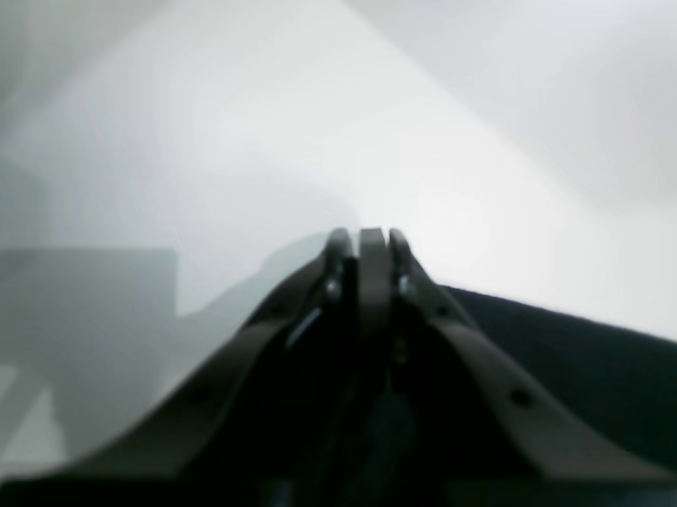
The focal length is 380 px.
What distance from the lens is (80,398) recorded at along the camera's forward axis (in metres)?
0.119

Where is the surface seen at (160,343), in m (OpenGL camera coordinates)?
(-0.054, -0.028, -0.120)

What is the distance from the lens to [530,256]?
0.128 metres

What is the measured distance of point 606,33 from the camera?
129 mm

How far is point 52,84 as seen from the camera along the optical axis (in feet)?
0.395

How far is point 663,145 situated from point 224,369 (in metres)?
0.161

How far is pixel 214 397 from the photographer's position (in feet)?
0.206

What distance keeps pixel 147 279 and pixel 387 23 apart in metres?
0.112

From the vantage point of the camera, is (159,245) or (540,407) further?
(159,245)

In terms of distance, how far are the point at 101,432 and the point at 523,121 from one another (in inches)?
6.61

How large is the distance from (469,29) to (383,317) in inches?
4.04

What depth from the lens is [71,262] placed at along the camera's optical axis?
12.0 cm

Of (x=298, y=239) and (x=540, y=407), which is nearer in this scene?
(x=540, y=407)

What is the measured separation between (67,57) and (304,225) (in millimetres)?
87

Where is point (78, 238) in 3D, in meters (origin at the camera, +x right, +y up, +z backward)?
(-0.078, 0.005, -0.120)

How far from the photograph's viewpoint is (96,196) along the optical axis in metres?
0.120

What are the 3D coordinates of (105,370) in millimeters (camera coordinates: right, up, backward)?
(-70, -35, -119)

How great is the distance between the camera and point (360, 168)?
12.5 cm

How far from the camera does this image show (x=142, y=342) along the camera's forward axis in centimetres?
11.9

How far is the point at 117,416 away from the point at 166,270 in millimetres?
47
